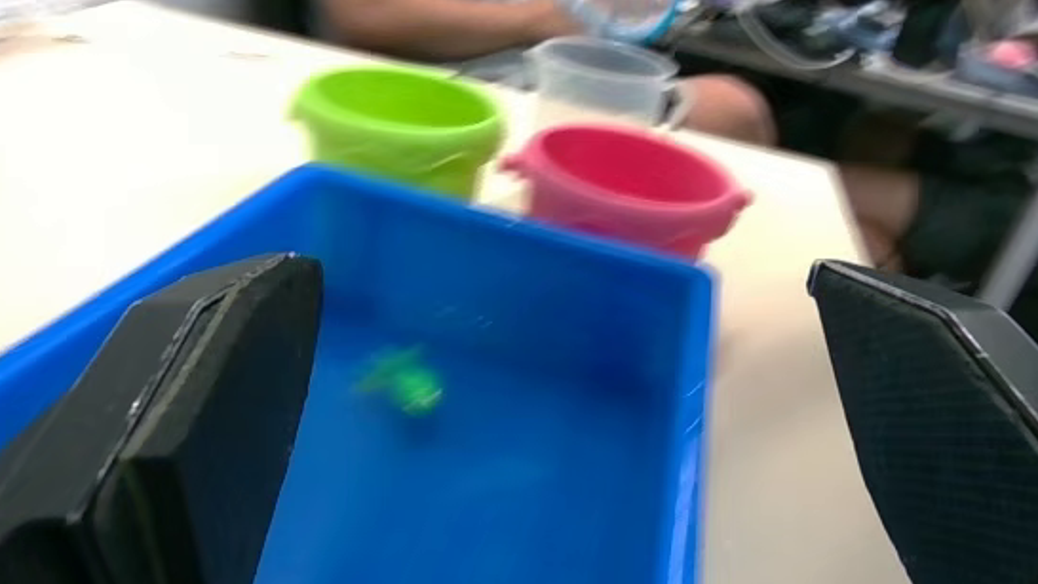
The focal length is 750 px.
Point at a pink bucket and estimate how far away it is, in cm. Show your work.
Location: (622, 202)
Endpoints: (512, 156), (739, 213)
Span in the image = sqrt((739 - 512)**2 + (213 - 156)**2) = 234 px
Physical span ~ 11.9 cm
Depth = focal length * physical span / span in the image = 750 * 11.9 / 234 = 38.1 cm
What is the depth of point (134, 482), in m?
0.05
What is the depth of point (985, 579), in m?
0.06
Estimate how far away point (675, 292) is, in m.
0.32
